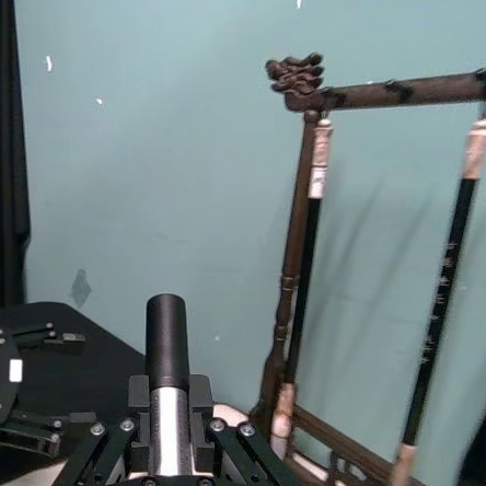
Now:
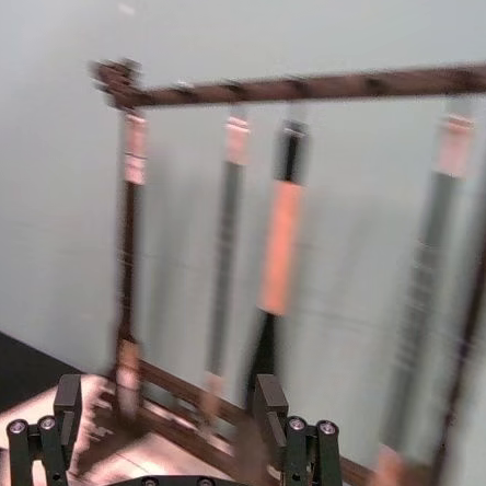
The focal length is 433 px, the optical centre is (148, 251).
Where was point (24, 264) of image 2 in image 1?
[155, 276]
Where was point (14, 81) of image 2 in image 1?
[161, 87]
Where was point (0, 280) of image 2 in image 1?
[128, 290]
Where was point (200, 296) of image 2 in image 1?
[368, 336]
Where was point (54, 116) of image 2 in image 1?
[201, 123]
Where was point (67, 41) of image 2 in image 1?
[223, 42]
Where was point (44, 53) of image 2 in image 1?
[196, 56]
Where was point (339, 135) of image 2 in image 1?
out of view
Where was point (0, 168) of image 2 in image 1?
[138, 175]
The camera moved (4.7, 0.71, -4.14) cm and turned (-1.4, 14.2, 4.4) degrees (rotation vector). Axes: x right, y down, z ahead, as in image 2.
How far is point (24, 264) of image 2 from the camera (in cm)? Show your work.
In image 1: (155, 276)
Lens distortion: small
With the camera's turn undone = (155, 276) rotated by (1.4, -14.2, -4.4) degrees = (48, 269)
Parallax in x = 48 − 24 = 24 px
Pixels from centre = 48 − 148 = -100 px
Depth = (focal length × move right − pixels from centre × move ahead) ÷ parallax = (433 × 4.7 − (-100) × (-4.14)) ÷ 24 = (2035.1 − 414) ÷ 24 = 1621.1 ÷ 24 = 67.5 cm
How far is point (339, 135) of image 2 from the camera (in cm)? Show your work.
In image 1: out of view, so can't triangulate
Estimated depth ≈ 36.3 cm
